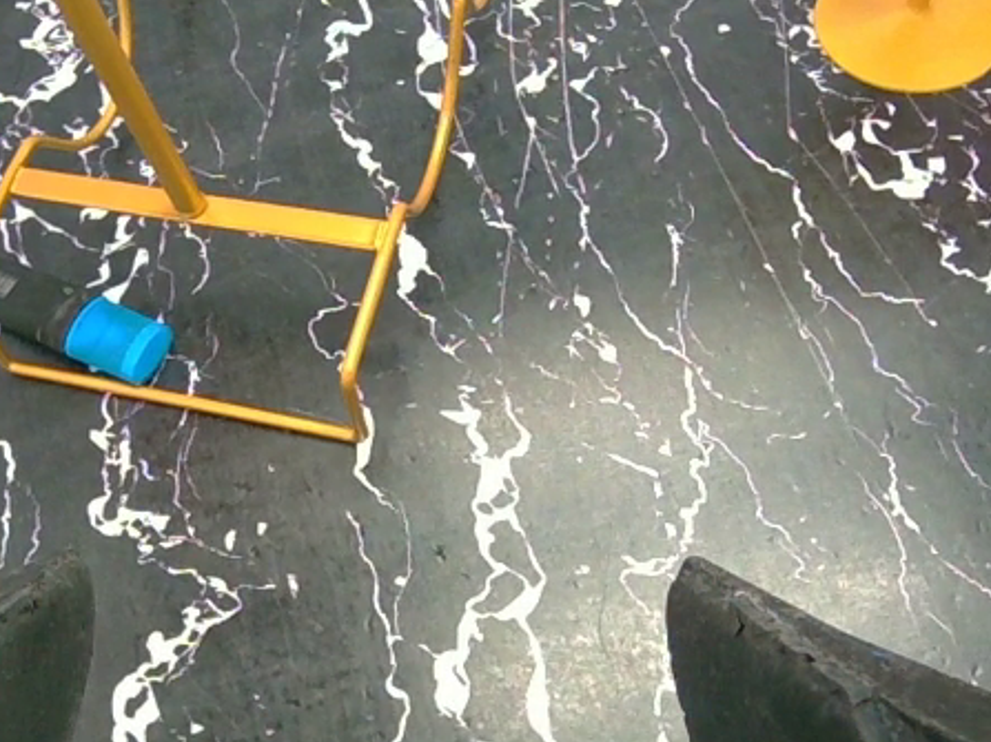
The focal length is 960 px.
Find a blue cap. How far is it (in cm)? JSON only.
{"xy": [118, 339], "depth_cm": 35.7}
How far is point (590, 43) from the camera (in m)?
0.40
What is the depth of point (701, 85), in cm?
38.8
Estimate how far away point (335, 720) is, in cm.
30.9
